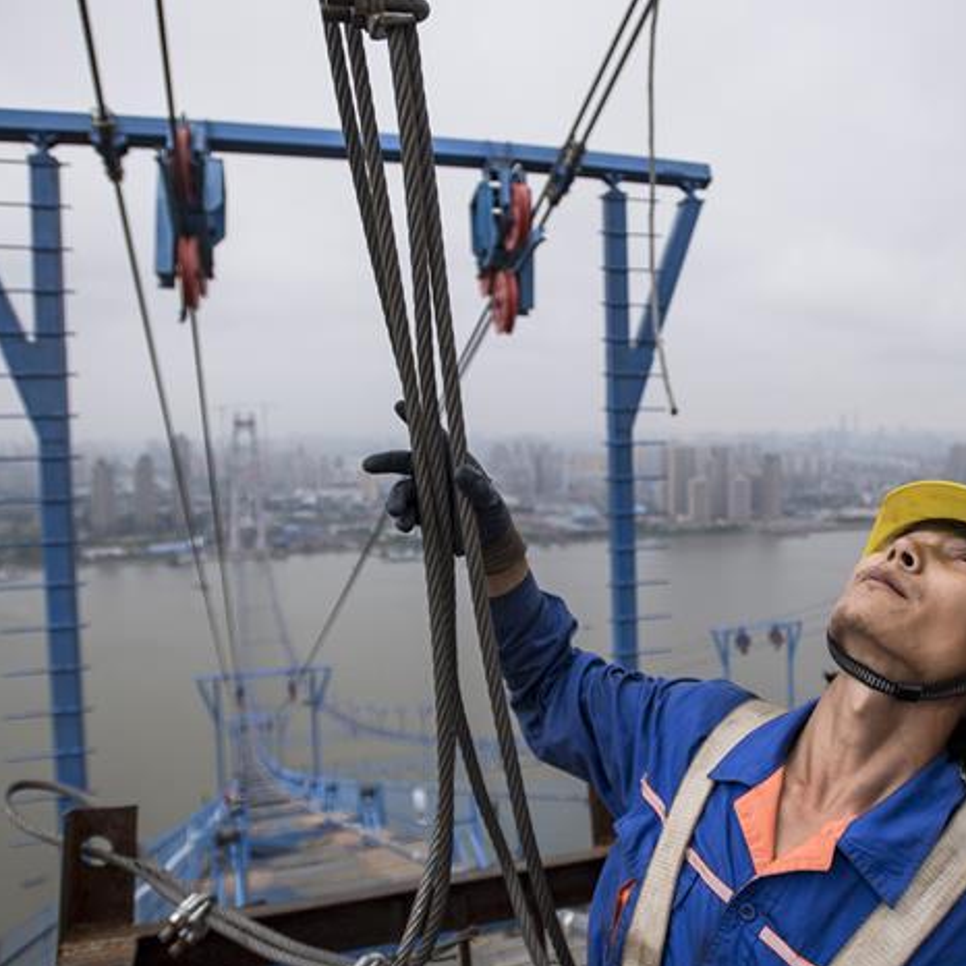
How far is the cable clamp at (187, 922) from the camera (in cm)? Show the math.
Opposite edges: (165, 945), (214, 898)
Actual size ≈ 11.8 cm
Size in pixels = √((214 - 165)² + (945 - 898)²) = 68 px
Focal length ≈ 920 px
Depth = focal length · actual size / size in pixels = 920 · 11.8 / 68 = 159.6 cm
